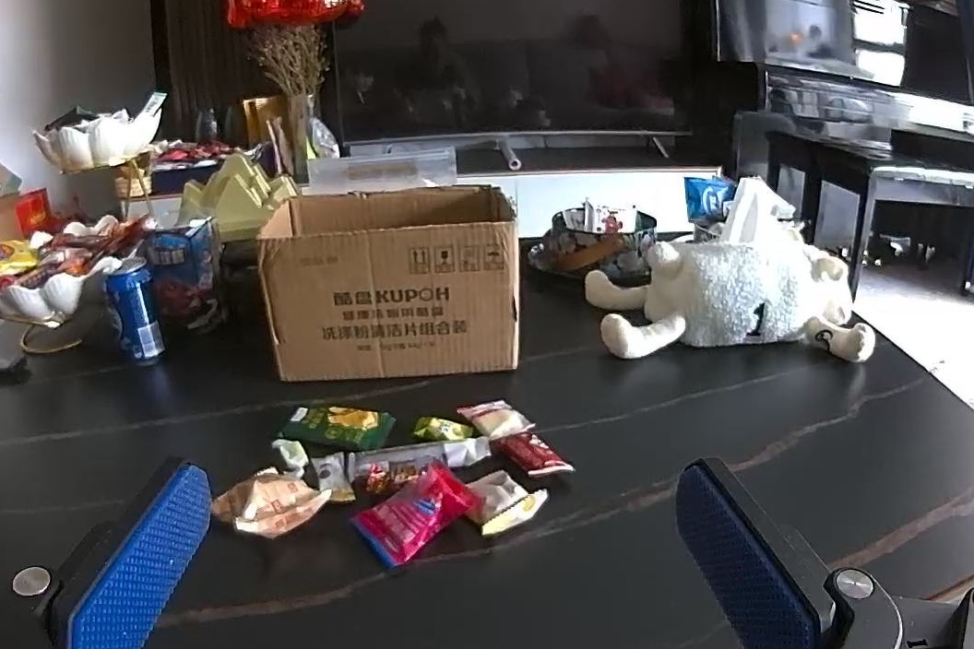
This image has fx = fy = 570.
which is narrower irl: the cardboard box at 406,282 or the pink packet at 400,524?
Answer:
the pink packet
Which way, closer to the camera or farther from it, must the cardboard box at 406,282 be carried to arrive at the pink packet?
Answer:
closer
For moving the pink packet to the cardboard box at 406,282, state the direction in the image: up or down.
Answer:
up
